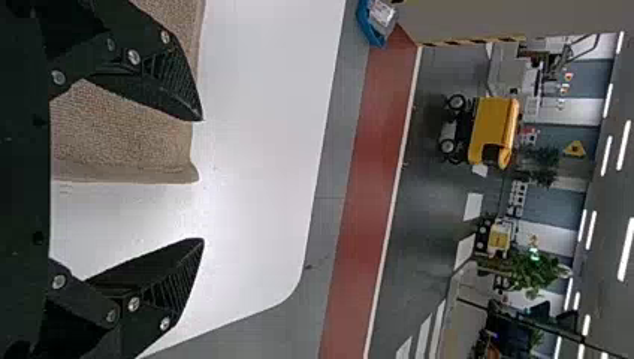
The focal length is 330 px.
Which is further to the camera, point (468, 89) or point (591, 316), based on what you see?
point (591, 316)

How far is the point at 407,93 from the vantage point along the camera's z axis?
2801 mm

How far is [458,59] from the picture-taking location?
4.000 metres

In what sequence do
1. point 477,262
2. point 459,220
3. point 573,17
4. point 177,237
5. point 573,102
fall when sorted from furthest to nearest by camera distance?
1. point 573,102
2. point 477,262
3. point 459,220
4. point 573,17
5. point 177,237

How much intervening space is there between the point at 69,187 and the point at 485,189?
879.1 cm

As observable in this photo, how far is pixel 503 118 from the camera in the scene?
345.0cm

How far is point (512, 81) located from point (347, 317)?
551.1 centimetres

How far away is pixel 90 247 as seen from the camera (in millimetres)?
219

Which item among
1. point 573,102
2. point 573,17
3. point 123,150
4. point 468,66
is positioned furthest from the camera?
point 573,102

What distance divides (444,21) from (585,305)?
1026.9cm

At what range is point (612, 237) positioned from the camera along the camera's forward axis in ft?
25.153

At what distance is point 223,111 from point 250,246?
0.467ft

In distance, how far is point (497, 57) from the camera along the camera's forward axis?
5.943 metres

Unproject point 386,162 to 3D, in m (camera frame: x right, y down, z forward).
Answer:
(0.527, -0.129, 2.651)

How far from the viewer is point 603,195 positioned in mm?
9340

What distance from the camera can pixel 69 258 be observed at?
0.688 feet

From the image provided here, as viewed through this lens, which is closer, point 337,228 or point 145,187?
point 145,187

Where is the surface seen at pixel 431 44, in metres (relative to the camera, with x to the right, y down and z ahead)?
(0.906, -1.110, 2.675)

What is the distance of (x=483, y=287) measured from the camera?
27.375ft

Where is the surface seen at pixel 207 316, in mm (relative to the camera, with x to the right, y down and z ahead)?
(-109, 132, 308)

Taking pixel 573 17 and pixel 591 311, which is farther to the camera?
pixel 591 311

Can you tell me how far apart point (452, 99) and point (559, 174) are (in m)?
11.581

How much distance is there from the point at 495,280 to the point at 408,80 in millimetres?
7557
